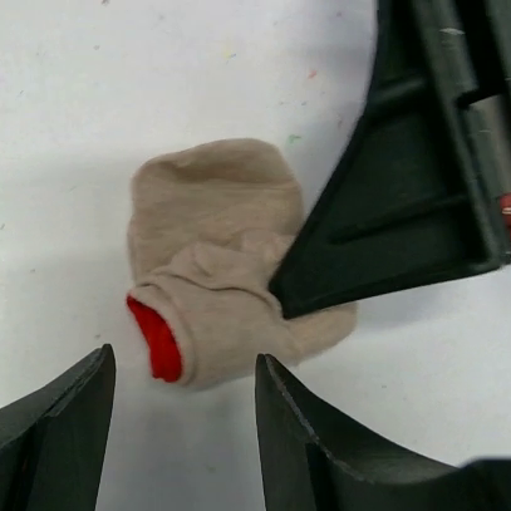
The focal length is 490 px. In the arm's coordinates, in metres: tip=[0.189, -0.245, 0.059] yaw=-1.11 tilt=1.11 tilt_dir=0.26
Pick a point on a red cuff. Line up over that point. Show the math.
Red cuff: pixel (165, 357)
Where the gripper would land: (150, 368)
Error right in the picture ~ 0.004 m
Error up in the picture ~ 0.004 m
Picture right, in the arm's axes = (cos(yaw), sin(yaw)) = (cos(-1.11), sin(-1.11)) = (0.445, -0.896)
Picture up, in the arm's axes = (-sin(yaw), cos(yaw)) = (0.896, 0.445)
Move = error right * picture right + error up * picture up = 0.004 * (0.445, -0.896) + 0.004 * (0.896, 0.445) = (0.005, -0.002) m
Target = tip + move = (0.189, -0.245) + (0.005, -0.002) = (0.194, -0.247) m
Length of the move = sqrt(0.005**2 + (-0.002)**2) = 0.005 m
Already lined up (within 0.02 m)? 0.005 < 0.02, so yes
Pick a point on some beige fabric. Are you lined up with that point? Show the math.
Beige fabric: pixel (215, 222)
Where the gripper would land: (150, 368)
Error right in the picture ~ 0.026 m
Error up in the picture ~ 0.061 m
Picture right, in the arm's axes = (cos(yaw), sin(yaw)) = (cos(-1.11), sin(-1.11)) = (0.445, -0.896)
Picture up, in the arm's axes = (-sin(yaw), cos(yaw)) = (0.896, 0.445)
Move = error right * picture right + error up * picture up = 0.026 * (0.445, -0.896) + 0.061 * (0.896, 0.445) = (0.066, 0.004) m
Target = tip + move = (0.189, -0.245) + (0.066, 0.004) = (0.255, -0.241) m
Length of the move = sqrt(0.066**2 + 0.004**2) = 0.066 m
Lined up (within 0.02 m)? 0.066 >= 0.02, so no
